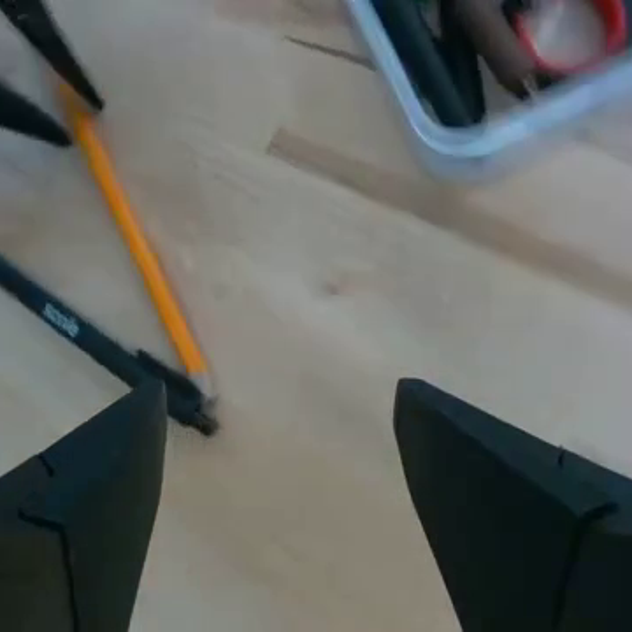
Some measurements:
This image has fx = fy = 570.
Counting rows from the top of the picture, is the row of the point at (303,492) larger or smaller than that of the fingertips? Larger.
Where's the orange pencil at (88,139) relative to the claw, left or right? left
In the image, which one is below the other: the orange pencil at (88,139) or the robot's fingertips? The robot's fingertips.
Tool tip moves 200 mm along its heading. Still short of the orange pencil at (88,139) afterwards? No.
